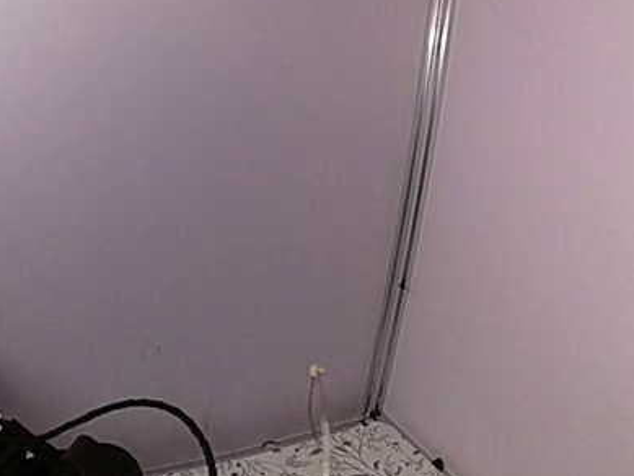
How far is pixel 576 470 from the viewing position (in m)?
0.703

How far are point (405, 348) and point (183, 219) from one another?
1.634 ft

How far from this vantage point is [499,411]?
832 millimetres

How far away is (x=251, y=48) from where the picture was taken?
2.424 feet

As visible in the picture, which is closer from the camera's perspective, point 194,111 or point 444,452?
point 194,111

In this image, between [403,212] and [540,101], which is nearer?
[540,101]

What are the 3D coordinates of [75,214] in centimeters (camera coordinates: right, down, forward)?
(-32.1, -3.0, 69.2)

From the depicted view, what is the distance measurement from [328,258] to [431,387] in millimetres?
306

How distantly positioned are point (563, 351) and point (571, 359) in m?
0.018

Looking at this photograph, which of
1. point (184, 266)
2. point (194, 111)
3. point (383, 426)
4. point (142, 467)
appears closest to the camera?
point (194, 111)

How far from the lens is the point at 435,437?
3.162 ft

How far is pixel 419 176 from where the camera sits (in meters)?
0.951

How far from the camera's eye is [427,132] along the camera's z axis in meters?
0.926

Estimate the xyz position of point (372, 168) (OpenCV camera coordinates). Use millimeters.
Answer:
(92, -115, 917)

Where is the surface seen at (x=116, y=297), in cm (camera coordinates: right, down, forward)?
(-28.8, 8.7, 76.1)

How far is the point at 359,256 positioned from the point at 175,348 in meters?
0.351

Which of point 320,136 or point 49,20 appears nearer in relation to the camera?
point 49,20

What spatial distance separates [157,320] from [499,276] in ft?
1.727

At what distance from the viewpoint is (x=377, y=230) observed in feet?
3.174

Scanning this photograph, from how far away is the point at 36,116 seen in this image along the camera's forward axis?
2.039ft

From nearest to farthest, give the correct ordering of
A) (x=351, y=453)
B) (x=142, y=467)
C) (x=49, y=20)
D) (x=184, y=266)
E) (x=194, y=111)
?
1. (x=49, y=20)
2. (x=194, y=111)
3. (x=184, y=266)
4. (x=142, y=467)
5. (x=351, y=453)

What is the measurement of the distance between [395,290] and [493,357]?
24.2 cm

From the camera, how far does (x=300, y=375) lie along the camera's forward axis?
0.992 metres
